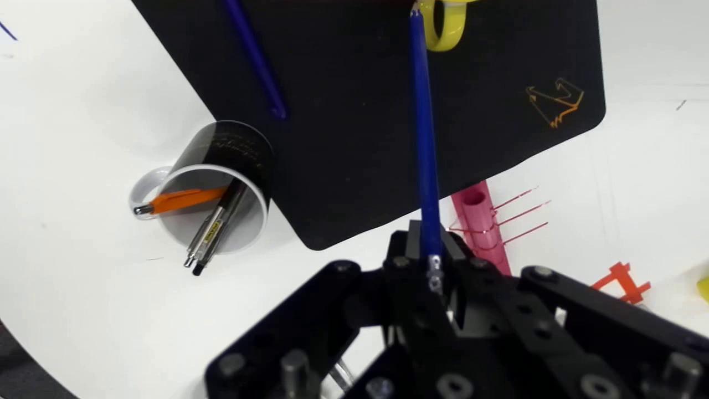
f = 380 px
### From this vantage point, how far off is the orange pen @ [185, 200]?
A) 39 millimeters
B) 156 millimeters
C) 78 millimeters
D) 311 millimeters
D

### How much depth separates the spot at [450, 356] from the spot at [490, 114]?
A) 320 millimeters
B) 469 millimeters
A

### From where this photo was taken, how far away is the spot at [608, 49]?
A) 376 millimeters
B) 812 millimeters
A

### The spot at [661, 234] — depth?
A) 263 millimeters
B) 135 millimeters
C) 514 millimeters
C

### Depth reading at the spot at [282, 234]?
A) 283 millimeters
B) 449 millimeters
B

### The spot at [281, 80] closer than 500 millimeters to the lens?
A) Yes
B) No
A

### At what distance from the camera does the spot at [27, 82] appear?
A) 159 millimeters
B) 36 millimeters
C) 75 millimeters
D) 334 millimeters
D

